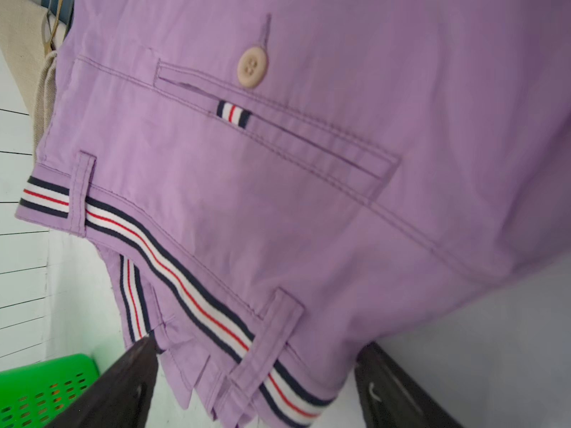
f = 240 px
In the robot's wrist image, does the tool tip move up or down to aim at the green basket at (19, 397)?
down
Looking at the gripper, is the green basket off to its left or its right?
left
Measured only along the gripper's pointing direction, how far away from the fingertips is the green basket?
6.4 centimeters
